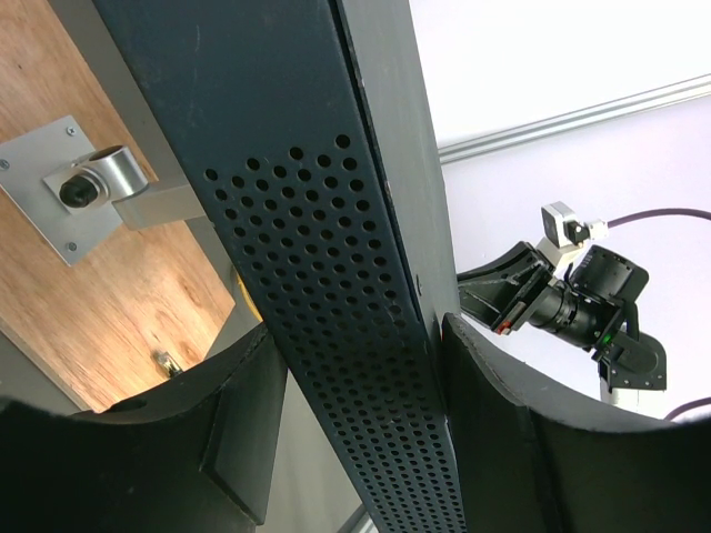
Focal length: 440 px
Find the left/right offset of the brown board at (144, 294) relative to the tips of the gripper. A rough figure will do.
Left: 21 cm
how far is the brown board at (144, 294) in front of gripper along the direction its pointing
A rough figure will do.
Around 17 cm
